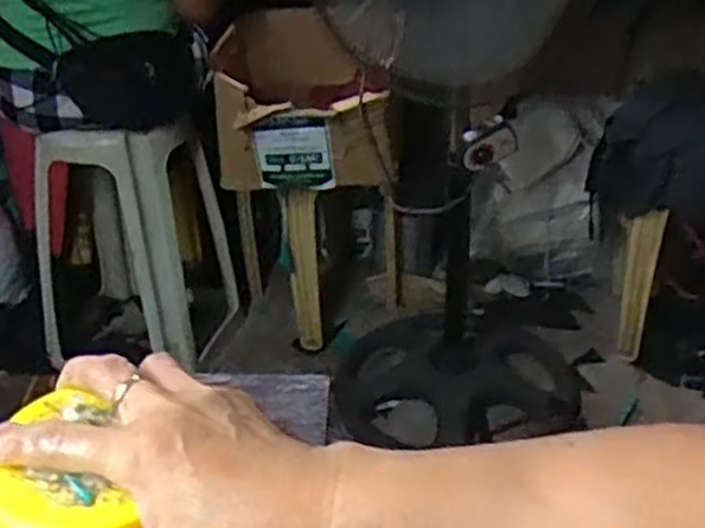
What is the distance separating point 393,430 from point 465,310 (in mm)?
414

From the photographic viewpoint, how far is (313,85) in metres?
1.805

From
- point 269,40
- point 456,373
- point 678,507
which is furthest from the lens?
point 269,40

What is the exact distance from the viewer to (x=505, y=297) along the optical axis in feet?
6.307

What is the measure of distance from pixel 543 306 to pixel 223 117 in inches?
33.73

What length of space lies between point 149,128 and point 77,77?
150 mm

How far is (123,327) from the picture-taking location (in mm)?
1890

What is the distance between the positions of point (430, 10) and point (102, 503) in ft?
3.917

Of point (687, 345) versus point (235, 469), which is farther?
point (687, 345)

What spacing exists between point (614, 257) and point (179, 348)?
0.969 metres

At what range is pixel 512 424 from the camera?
1.515m

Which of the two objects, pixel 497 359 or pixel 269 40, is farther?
pixel 269 40

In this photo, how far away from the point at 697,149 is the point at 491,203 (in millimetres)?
479

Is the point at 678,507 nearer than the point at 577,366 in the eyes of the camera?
Yes

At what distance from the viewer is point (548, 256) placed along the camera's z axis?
1.845 metres

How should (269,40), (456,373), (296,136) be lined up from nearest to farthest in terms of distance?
(296,136) → (456,373) → (269,40)

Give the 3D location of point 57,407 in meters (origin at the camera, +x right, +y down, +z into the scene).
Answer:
(-0.140, 0.068, 0.391)

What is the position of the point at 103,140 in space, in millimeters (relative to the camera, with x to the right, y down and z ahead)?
(-453, -225, 1503)

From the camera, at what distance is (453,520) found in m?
0.336

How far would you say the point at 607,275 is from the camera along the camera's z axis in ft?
6.125

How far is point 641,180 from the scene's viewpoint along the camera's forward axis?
1.487m

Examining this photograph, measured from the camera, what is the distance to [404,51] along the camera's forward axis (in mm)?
1614

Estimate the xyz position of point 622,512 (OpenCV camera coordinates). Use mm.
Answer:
(108, 99, 330)
